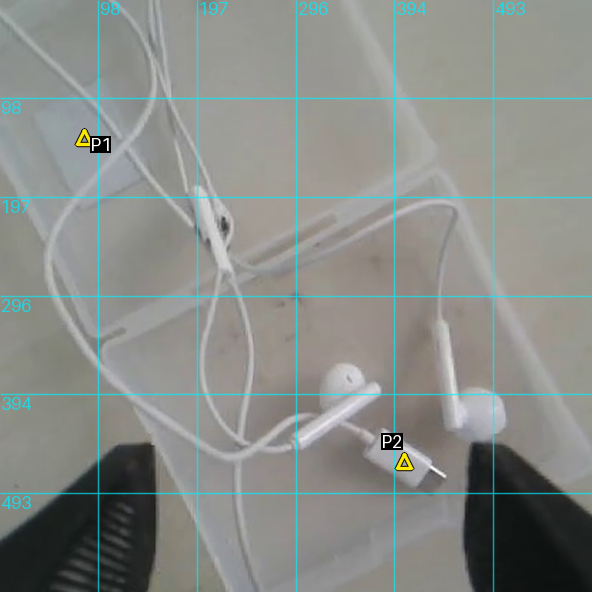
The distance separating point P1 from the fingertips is 14.3 cm.
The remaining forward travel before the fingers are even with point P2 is 8.0 cm.
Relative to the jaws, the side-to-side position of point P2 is 2.7 cm right.
